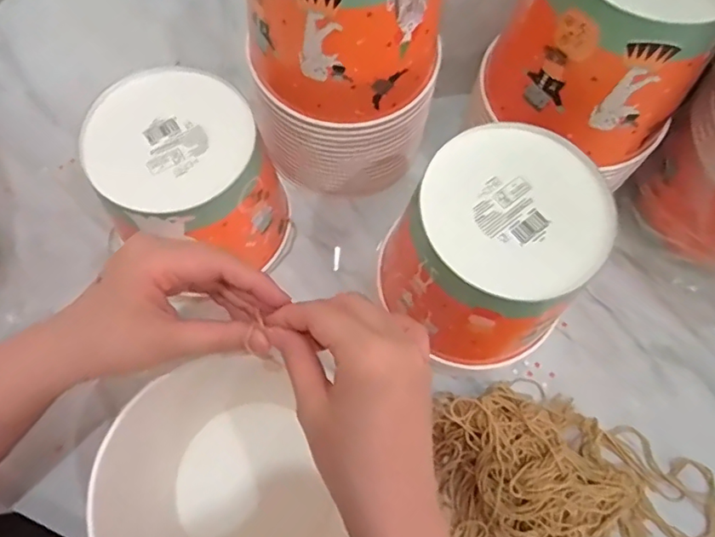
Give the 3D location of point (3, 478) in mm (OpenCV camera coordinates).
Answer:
(-273, 162, 423)

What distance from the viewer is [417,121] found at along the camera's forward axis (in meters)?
0.481

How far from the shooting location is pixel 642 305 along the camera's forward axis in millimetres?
524

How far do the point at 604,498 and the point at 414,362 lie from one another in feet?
0.799

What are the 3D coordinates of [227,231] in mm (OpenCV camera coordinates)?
(-103, -29, 435)

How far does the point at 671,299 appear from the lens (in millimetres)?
523

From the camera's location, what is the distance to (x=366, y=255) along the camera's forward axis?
0.520m

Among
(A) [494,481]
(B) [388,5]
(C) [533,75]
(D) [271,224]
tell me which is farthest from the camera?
(D) [271,224]

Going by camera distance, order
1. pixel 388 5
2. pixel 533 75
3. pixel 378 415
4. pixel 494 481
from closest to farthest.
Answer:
1. pixel 378 415
2. pixel 388 5
3. pixel 533 75
4. pixel 494 481

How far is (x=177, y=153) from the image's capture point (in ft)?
1.378

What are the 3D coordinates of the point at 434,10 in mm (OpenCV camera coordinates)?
(55, -182, 389)

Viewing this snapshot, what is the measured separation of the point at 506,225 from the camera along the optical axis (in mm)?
367

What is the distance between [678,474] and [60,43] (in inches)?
29.45

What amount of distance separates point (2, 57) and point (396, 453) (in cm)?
61.4

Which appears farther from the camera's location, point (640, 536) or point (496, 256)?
point (640, 536)

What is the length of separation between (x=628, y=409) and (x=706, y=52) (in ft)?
0.983

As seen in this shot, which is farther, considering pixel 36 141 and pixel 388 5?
pixel 36 141

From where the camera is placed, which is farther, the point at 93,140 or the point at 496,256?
the point at 93,140

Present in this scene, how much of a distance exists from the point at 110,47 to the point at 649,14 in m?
0.533

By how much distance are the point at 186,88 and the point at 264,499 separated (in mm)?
340

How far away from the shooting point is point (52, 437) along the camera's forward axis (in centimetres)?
44.4

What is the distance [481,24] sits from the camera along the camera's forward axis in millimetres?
507

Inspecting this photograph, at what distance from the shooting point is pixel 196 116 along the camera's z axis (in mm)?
432
